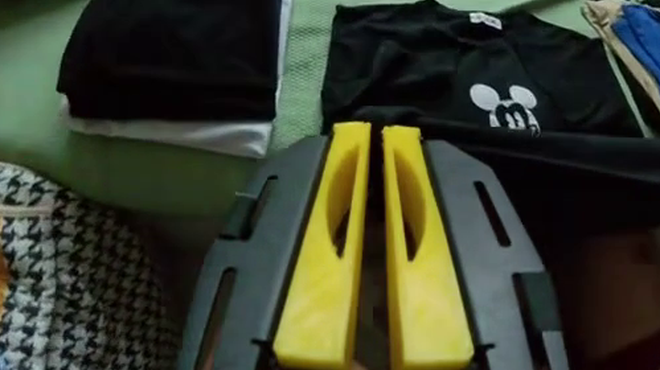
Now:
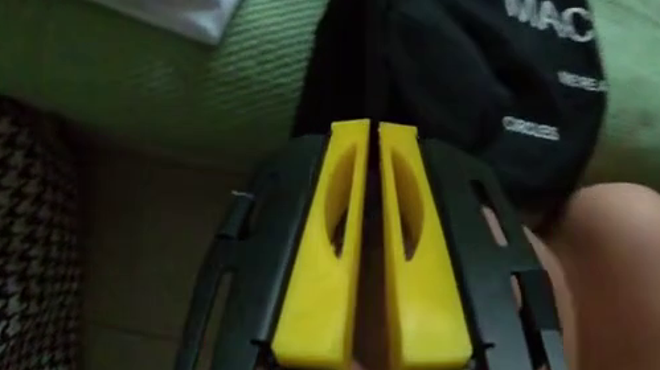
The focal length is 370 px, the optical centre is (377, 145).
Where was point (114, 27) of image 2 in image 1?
[203, 158]
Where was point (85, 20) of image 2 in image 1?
[184, 157]
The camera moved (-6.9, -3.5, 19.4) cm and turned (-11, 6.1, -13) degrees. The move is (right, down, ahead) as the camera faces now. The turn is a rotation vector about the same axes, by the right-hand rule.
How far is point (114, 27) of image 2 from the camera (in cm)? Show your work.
In image 1: (203, 158)
Lens distortion: too large to triangulate
Depth ~ 22.6 cm
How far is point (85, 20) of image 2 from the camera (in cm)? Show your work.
In image 1: (184, 157)
Lens distortion: too large to triangulate
Depth ~ 21.6 cm
